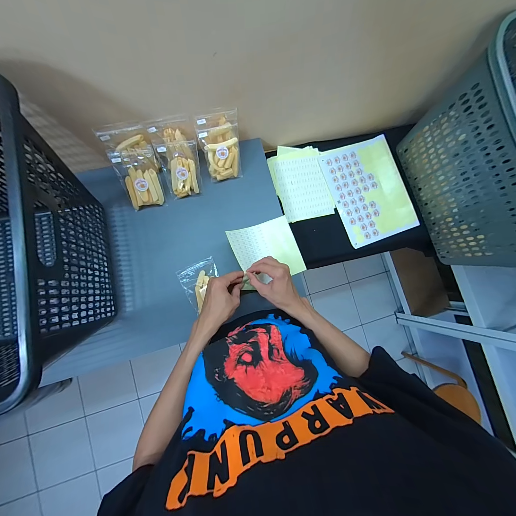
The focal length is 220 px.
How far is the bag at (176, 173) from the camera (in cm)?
55.4
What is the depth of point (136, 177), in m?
0.521
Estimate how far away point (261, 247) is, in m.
0.531
